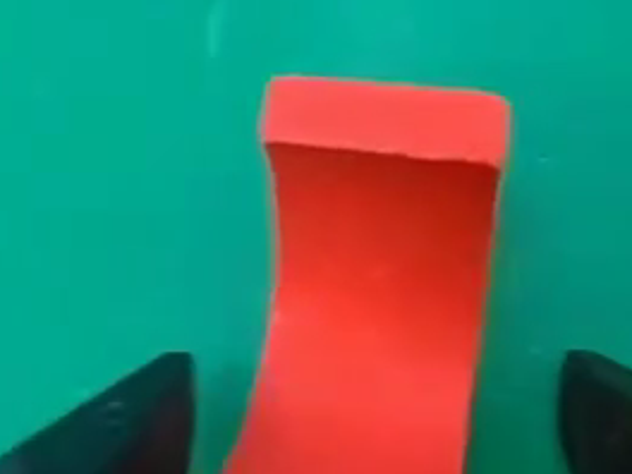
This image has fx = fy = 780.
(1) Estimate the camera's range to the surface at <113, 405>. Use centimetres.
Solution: approx. 9 cm
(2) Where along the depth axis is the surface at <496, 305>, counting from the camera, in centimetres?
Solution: approx. 11 cm
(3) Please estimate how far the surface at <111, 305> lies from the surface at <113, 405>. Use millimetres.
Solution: approx. 33 mm
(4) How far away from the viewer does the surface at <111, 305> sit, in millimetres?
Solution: approx. 116 mm
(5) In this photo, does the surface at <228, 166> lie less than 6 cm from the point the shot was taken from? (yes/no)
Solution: no
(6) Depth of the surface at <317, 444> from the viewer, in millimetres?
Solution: approx. 92 mm
